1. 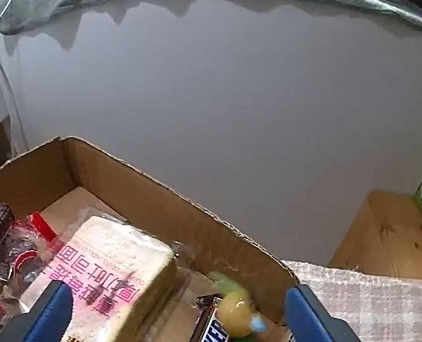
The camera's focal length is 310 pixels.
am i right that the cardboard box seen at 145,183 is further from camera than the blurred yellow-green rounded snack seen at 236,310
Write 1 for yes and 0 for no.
1

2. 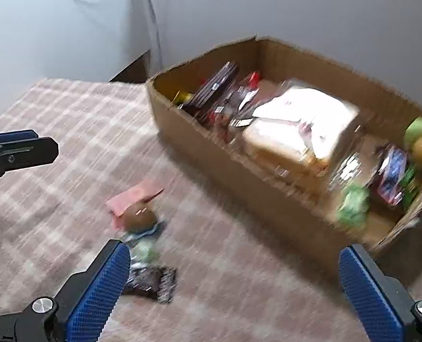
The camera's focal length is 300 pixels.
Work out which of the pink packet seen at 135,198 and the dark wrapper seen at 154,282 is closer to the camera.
the dark wrapper

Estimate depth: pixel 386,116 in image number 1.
583 mm

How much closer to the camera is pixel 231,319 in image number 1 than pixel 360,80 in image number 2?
92 mm

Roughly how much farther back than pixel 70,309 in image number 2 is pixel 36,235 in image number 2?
168 mm

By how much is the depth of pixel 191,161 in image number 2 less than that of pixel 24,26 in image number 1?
243 mm

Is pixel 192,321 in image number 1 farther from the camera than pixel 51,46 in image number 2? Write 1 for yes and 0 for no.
0

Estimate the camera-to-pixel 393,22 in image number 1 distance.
458 mm

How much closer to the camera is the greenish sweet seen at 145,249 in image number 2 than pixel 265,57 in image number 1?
338 mm

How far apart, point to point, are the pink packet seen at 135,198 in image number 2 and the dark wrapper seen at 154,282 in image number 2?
85 mm

